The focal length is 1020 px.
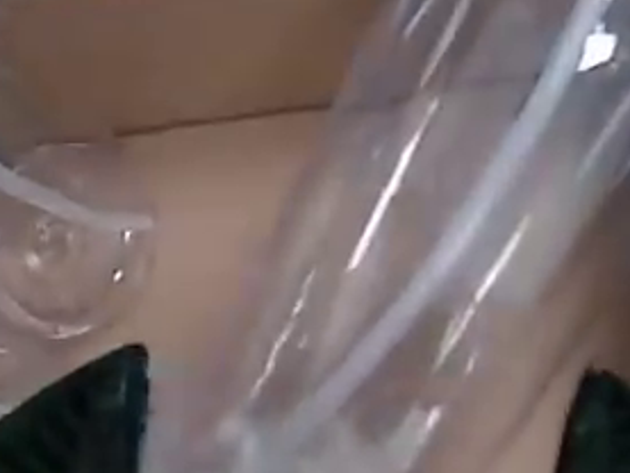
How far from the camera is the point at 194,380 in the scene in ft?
0.646

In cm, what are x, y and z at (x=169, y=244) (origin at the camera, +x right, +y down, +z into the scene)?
(-3.0, 0.2, 21.0)

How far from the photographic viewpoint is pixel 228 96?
0.682ft

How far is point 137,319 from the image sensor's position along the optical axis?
20.6 cm

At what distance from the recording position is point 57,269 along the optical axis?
0.201 metres

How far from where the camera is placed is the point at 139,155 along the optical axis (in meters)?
0.219

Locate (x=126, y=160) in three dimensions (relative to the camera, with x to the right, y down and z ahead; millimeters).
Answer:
(-40, -16, 218)

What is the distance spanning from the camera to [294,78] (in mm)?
202

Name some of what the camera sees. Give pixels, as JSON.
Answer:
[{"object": "clear bottle", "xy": [476, 223]}]

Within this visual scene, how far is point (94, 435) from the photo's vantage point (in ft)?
0.390

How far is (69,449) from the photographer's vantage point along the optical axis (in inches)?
4.55
